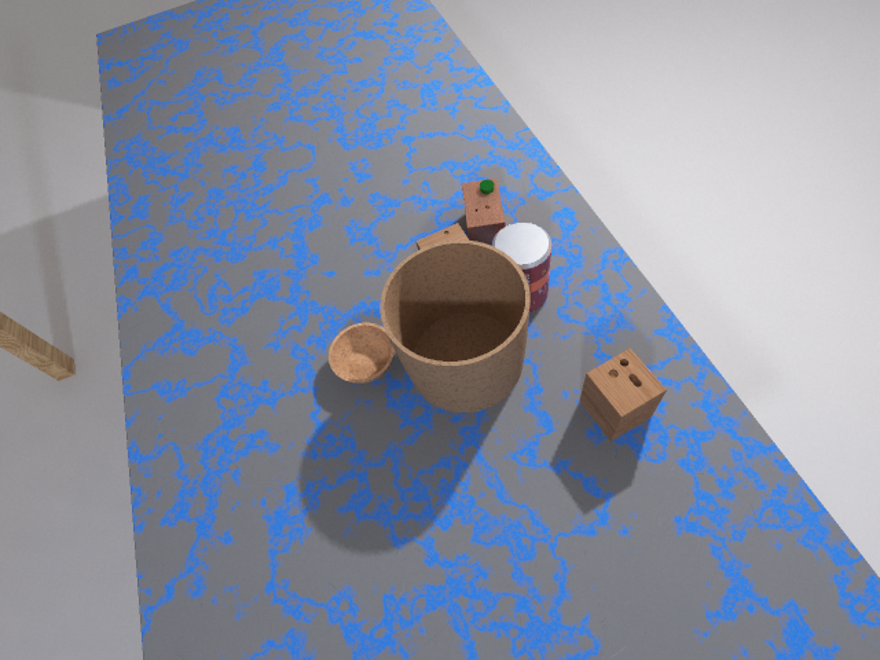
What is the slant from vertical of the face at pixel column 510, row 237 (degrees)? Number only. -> 90
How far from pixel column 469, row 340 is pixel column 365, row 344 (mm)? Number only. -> 145
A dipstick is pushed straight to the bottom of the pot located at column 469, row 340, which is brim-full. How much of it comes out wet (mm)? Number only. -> 143
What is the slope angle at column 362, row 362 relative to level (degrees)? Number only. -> 0
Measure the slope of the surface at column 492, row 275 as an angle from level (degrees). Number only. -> 88
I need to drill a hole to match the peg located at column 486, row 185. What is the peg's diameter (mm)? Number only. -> 21
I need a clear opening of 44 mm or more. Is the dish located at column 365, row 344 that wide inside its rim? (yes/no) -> yes
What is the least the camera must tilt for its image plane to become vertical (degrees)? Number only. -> 59
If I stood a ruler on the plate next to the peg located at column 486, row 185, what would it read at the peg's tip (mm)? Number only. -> 8
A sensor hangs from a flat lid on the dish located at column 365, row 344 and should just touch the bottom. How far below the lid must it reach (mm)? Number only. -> 30
